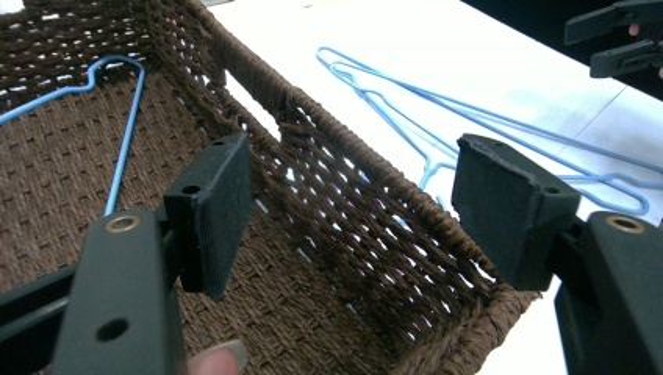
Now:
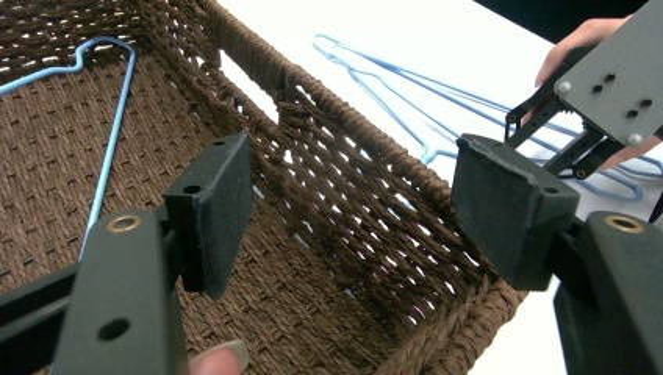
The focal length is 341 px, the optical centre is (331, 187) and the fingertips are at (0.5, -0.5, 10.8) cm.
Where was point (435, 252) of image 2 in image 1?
[431, 272]
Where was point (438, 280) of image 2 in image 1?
[434, 299]
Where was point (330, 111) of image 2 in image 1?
[329, 133]
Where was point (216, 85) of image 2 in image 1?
[221, 103]
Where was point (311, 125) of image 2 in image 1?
[312, 146]
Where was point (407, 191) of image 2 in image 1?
[403, 213]
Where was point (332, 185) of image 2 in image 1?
[332, 203]
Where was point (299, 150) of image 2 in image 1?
[300, 169]
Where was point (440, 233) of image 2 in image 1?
[435, 255]
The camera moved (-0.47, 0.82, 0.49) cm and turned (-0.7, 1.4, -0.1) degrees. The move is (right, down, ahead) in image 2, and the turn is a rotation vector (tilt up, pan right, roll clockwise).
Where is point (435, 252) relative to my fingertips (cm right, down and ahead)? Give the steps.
Same point in image 1: (431, 272)
Lens distortion: small
Corrected for the turn = (431, 272) rotated by (0.7, -1.4, 0.1) degrees = (422, 267)
Parallax in y = 267 - 252 = 15 px
Pixels from centre = 267 - 187 = 80 px
Depth = (focal length * move down - pixels from centre * move ahead) / parallax = (341 * 0.82 - 80 * 0.49) / 15 = (279.62 - 39.2) / 15 = 240.42 / 15 = 16.0 cm
Right of the camera = (x - centre x) * depth / focal length = (435 - 331) * 16.0 / 341 = 4.9 cm
Down from the camera = (y - centre y) * depth / focal length = (252 - 187) * 16.0 / 341 = 3.0 cm
From the fingertips = (right, down, depth) - fingertips = (4.9, 3.0, 16.0) - (0.5, -0.5, 10.8) = (4.4, 3.5, 5.2) cm
Is that point where the fingertips would close? no
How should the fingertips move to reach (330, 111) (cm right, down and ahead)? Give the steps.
Same point in image 1: (329, 133)
Lens distortion: small
Corrected for the turn = (329, 133) rotated by (0.7, -1.4, 0.1) degrees = (321, 129)
Parallax in y = 129 - 111 = 18 px
Pixels from centre = 129 - 187 = -58 px
Depth = (focal length * move down - pixels from centre * move ahead) / parallax = (341 * 0.82 - (-58) * 0.49) / 18 = (279.62 - (-28.42)) / 18 = 308.04 / 18 = 17.1 cm
Right of the camera = (x - centre x) * depth / focal length = (330 - 331) * 17.1 / 341 = -0.1 cm
Down from the camera = (y - centre y) * depth / focal length = (111 - 187) * 17.1 / 341 = -3.8 cm
From the fingertips = (right, down, depth) - fingertips = (-0.1, -3.8, 17.1) - (0.5, -0.5, 10.8) = (-0.6, -3.3, 6.3) cm
Is that point where the fingertips would close? no
